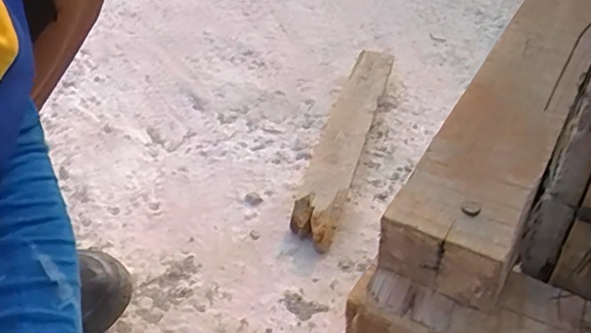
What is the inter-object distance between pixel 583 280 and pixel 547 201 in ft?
0.118

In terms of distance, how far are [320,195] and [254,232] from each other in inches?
3.35

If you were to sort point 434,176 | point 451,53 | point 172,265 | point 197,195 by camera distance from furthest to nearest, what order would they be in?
point 451,53, point 197,195, point 172,265, point 434,176

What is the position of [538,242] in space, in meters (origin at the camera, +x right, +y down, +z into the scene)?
(0.113, 0.035, 0.261)

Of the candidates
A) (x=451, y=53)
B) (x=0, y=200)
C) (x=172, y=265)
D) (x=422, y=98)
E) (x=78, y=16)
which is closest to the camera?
(x=0, y=200)

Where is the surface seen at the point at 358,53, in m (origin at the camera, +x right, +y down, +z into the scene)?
(0.106, -0.189, 0.939)

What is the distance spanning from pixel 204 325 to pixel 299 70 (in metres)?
0.506

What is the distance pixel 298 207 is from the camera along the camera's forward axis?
61.8 cm

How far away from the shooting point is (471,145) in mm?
265

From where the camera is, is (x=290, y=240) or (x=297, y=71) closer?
(x=290, y=240)

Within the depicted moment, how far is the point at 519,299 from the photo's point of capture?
244 mm

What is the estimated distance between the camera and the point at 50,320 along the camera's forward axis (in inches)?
10.74

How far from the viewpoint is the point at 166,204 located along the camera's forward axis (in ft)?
2.181

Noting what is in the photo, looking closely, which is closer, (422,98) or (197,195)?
(197,195)

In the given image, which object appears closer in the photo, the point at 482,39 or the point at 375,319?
the point at 375,319

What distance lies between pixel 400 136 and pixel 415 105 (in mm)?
88

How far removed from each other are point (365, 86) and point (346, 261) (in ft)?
1.027

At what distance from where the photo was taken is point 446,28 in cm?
113.7

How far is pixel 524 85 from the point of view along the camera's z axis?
11.82 inches

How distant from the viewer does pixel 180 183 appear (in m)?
0.696

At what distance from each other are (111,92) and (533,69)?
0.699m

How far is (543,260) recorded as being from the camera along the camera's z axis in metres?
0.263

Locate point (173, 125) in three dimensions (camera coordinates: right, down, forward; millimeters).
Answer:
(-175, -58, 803)
